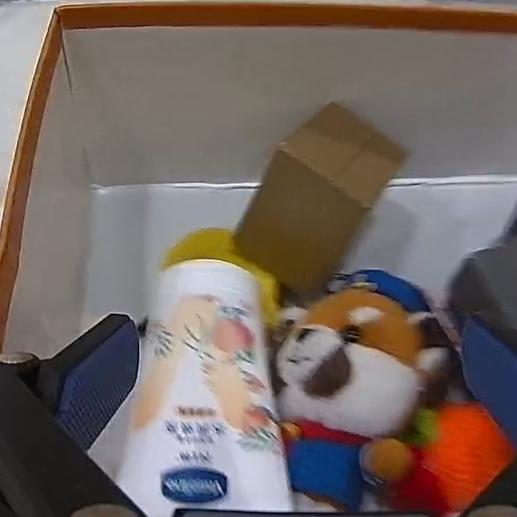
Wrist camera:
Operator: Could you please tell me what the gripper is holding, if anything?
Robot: Nothing appears to be held
Operator: The plush red panda at column 354, row 358 to the orange-rimmed storage box at column 482, row 18, how far? [millimetres] Number only.
Robot: 153
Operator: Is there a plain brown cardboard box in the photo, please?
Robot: Yes, there is a plain brown cardboard box.
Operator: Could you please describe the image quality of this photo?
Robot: Somewhat blurry and soft
Operator: Which sits in front relative to the camera, the white lotion bottle at column 205, row 392 or the brown cardboard box at column 323, row 184?
Robot: white lotion bottle
